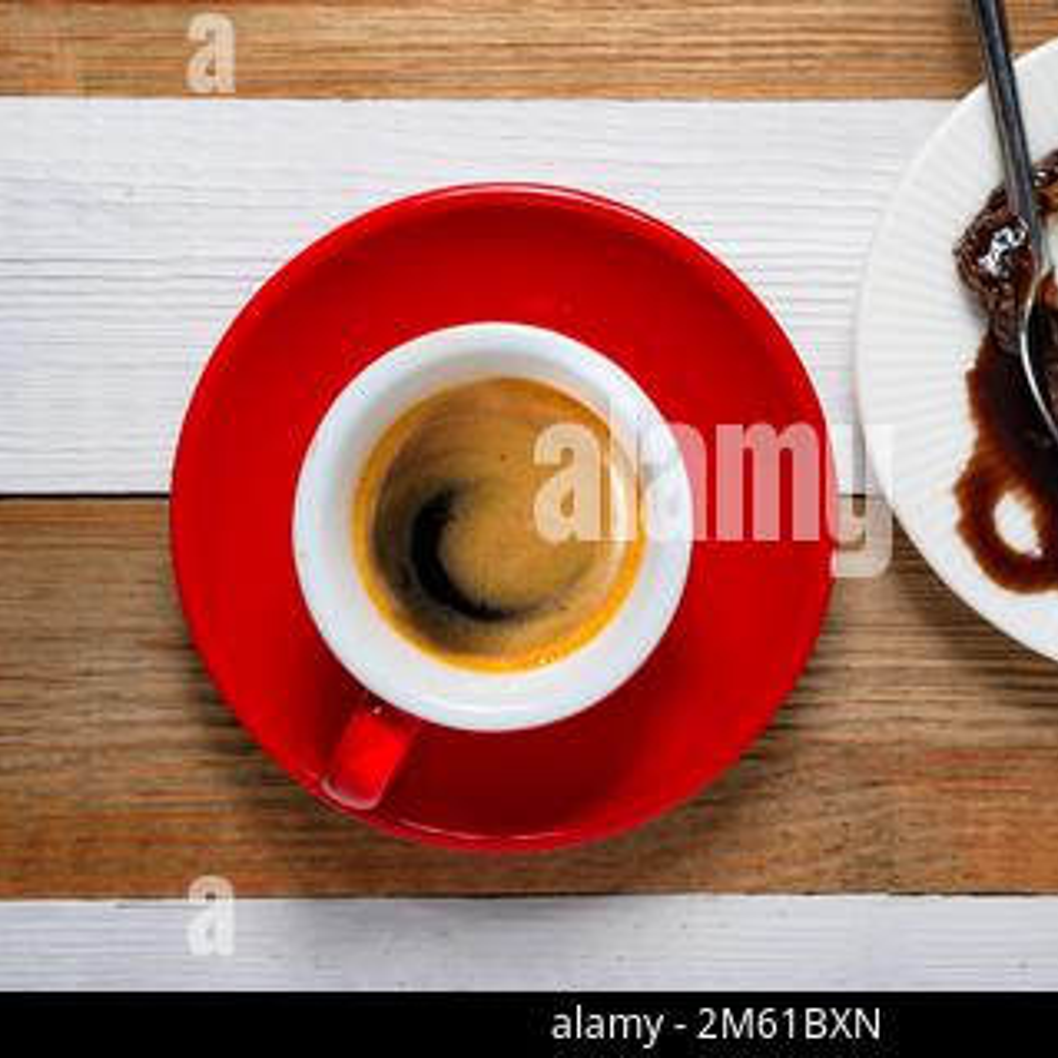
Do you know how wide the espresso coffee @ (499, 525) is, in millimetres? About 59 millimeters
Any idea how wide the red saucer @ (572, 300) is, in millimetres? About 138 millimeters
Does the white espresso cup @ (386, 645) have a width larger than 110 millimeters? No
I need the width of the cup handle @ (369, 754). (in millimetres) About 13 millimeters
